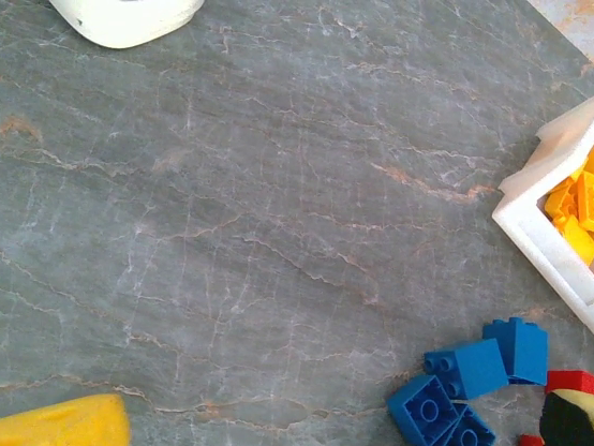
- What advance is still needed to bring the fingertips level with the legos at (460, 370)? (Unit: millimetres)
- 140 mm
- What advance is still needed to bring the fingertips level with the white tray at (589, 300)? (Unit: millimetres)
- 215 mm
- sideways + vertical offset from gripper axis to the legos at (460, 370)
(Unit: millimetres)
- right 81 mm; down 107 mm
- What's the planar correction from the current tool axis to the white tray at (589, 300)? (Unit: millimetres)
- right 202 mm; down 101 mm
